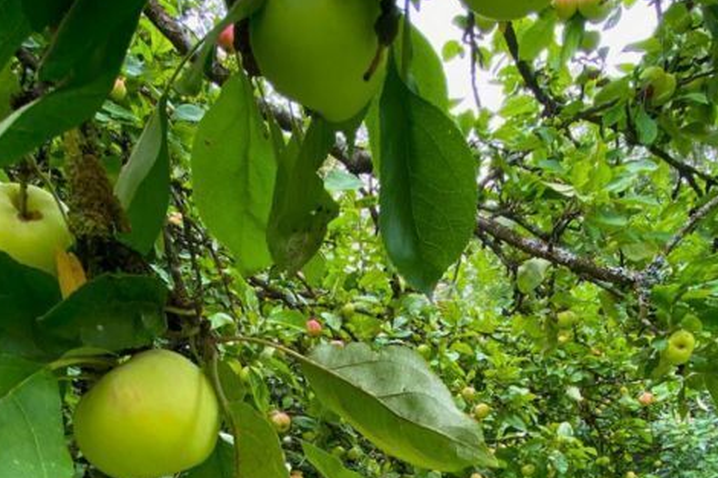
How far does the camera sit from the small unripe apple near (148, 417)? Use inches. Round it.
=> 14 in
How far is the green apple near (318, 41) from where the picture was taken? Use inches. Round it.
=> 13 in
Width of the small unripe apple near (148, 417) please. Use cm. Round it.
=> 6 cm
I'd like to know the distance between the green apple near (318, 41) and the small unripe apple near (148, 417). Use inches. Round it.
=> 6 in
